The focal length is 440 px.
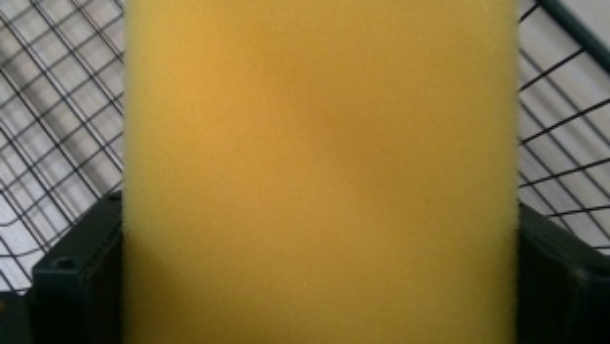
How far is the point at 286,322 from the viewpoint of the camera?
2.82 inches

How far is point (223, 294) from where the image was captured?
7.1cm

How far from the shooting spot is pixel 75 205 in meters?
0.154

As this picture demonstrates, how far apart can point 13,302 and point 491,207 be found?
0.076 meters

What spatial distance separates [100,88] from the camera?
0.529ft

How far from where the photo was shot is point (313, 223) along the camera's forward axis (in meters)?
0.072

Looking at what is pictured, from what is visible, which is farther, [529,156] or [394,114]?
[529,156]

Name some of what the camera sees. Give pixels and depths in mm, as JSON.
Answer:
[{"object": "sponge", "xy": [321, 181], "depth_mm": 72}]

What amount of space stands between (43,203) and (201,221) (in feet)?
0.377

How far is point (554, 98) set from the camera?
0.175 m

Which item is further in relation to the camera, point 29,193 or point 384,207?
point 29,193

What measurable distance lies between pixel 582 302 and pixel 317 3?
0.059 metres

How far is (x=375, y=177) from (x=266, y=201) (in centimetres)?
1.8

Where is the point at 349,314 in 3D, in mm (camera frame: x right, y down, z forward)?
(7, 23, 73)

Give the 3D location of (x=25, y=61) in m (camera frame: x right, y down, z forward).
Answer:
(-0.109, -0.043, 0.161)

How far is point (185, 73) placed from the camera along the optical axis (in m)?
0.069

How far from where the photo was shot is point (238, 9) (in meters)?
0.069

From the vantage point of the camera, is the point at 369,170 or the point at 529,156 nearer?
the point at 369,170
